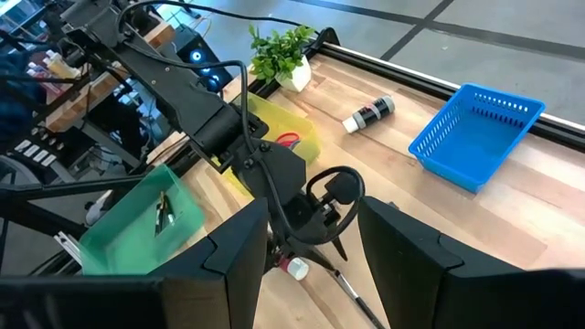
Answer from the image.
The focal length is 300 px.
end effector approach distance the blue basket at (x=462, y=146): 354 mm
sideways move to the blue basket: right: 261 mm
